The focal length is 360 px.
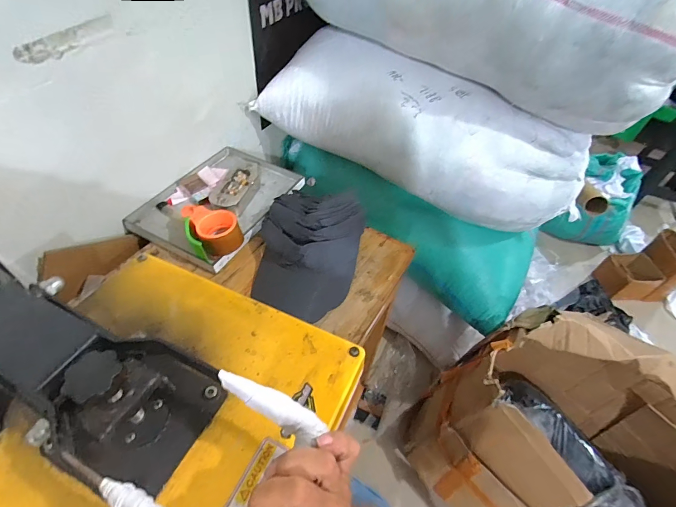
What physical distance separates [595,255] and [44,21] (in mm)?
2362

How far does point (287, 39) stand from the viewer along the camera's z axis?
1037mm

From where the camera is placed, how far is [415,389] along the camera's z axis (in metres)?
1.32

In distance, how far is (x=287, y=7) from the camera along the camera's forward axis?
3.324 feet

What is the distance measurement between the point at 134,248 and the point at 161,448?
1.805ft

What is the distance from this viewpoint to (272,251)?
0.75 m

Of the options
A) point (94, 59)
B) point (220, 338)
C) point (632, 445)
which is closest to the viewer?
point (220, 338)

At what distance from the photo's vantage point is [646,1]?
2.032ft

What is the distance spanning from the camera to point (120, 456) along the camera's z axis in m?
0.35

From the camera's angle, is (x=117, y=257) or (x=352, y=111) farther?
(x=352, y=111)

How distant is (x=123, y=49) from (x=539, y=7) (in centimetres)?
75.9

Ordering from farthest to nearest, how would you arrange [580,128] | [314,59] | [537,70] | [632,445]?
[632,445]
[314,59]
[580,128]
[537,70]

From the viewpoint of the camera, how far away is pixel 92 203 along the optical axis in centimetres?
72.0

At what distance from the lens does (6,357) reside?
13.58 inches

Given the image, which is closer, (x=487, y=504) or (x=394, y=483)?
(x=487, y=504)

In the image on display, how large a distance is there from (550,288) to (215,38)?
1.57m

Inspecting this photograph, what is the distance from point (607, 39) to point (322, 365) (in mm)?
768

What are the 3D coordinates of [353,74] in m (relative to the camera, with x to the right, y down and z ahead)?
(0.040, -0.466, 0.937)

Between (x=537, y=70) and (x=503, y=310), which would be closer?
(x=537, y=70)

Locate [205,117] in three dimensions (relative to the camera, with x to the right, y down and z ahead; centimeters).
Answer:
(-33.2, -34.0, 89.9)

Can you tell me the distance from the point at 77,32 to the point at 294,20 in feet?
2.03

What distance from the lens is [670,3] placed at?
0.62 metres

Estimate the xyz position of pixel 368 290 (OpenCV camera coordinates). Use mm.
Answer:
(63, 76, 740)
